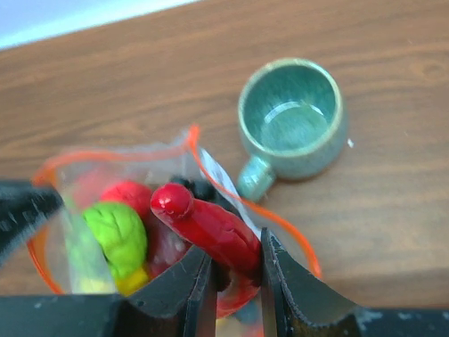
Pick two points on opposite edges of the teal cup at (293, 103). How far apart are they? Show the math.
Real size ≈ 11.2 cm
Edge pixels: (292, 179), (294, 59)
Size in pixels = √((294 - 292)² + (179 - 59)²) = 120 px
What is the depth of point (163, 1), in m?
0.461
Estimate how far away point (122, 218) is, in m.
0.299
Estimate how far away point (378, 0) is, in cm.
40.0
